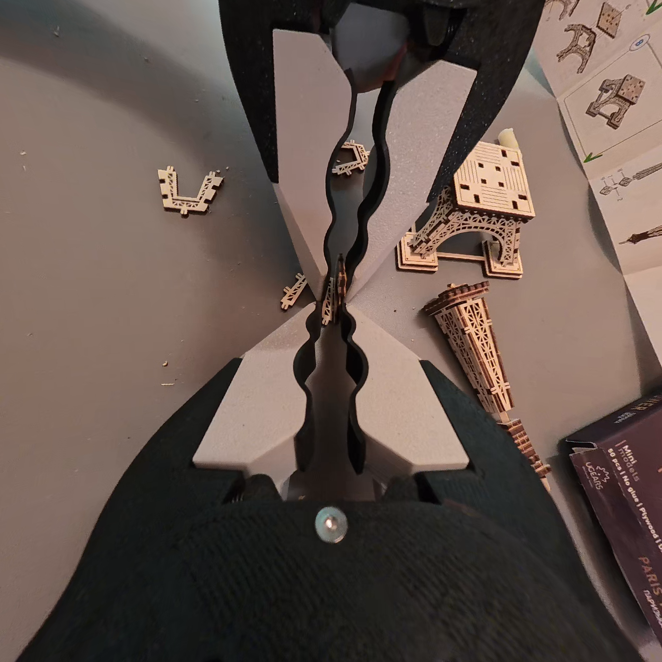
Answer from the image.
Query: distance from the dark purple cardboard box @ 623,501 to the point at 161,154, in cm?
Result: 30.7 cm
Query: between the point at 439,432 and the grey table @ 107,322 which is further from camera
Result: the grey table @ 107,322
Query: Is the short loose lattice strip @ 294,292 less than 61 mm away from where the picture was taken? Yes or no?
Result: no
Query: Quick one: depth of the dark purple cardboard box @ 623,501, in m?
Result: 0.133 m
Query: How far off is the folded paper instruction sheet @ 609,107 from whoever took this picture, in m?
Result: 0.209 m
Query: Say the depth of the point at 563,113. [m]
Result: 0.233 m
